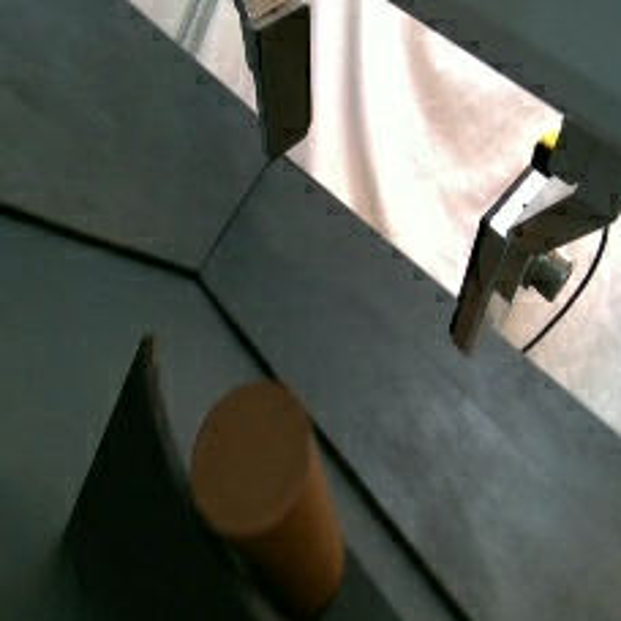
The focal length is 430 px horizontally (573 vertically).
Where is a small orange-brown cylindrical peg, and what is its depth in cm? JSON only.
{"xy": [257, 478], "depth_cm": 13.3}
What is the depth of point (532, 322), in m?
0.528
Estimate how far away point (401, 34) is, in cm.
67.1
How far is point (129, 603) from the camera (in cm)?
15.1
